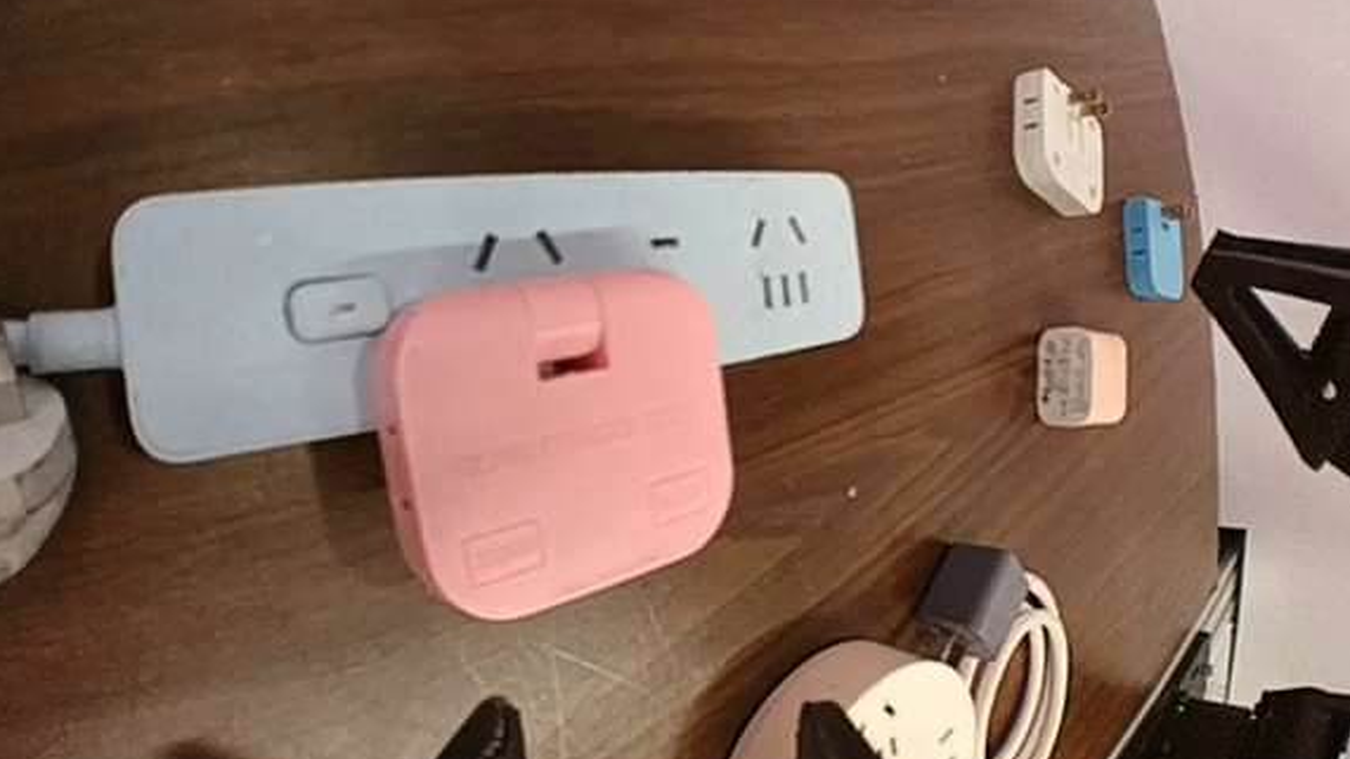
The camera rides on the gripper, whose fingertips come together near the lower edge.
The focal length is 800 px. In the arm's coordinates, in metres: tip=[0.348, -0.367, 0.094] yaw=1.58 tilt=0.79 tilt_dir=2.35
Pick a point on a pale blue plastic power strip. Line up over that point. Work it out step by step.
Pale blue plastic power strip: pixel (230, 315)
Spot straight below the gripper: (427, 596)
Gap right in the picture ≈ -0.045 m
Gap up in the picture ≈ 0.055 m
Picture right, in the arm's axes = (cos(yaw), sin(yaw)) = (cos(1.58), sin(1.58)) = (-0.009, 1.000)
Picture up, in the arm's axes = (-sin(yaw), cos(yaw)) = (-1.000, -0.009)
Move = gap right × picture right + gap up × picture up = -0.045 × (-0.009, 1.000) + 0.055 × (-1.000, -0.009) = (-0.055, -0.045) m
Goal = tip + move = (0.348, -0.367) + (-0.055, -0.045) = (0.293, -0.412) m
Distance to move = √((-0.055)² + (-0.045)²) = 0.071 m
Lined up already (within 0.02 m)? 0.071 ≥ 0.02, so no
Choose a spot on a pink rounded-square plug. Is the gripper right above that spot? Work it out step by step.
Pink rounded-square plug: pixel (549, 443)
Spot straight below the gripper: (427, 596)
Gap right in the picture ≈ 0.006 m
Gap up in the picture ≈ 0.036 m
Picture right, in the arm's axes = (cos(yaw), sin(yaw)) = (cos(1.58), sin(1.58)) = (-0.009, 1.000)
Picture up, in the arm's axes = (-sin(yaw), cos(yaw)) = (-1.000, -0.009)
Move = gap right × picture right + gap up × picture up = 0.006 × (-0.009, 1.000) + 0.036 × (-1.000, -0.009) = (-0.036, 0.006) m
Goal = tip + move = (0.348, -0.367) + (-0.036, 0.006) = (0.312, -0.361) m
Distance to move = √((-0.036)² + 0.006²) = 0.036 m
Lined up (within 0.02 m)? 0.036 ≥ 0.02, so no
